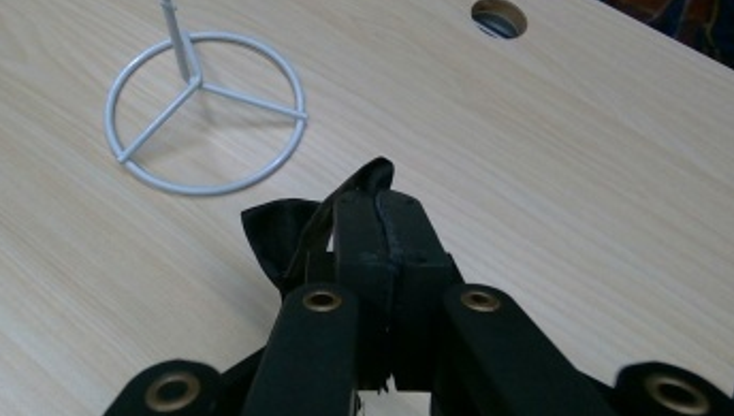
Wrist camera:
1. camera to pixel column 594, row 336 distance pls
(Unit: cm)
29
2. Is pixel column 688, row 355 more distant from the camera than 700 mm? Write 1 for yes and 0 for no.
0
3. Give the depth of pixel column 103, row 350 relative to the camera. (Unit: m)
0.24
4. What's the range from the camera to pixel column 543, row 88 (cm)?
37
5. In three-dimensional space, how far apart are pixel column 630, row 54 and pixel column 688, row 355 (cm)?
25
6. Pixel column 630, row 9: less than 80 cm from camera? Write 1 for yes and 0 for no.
0
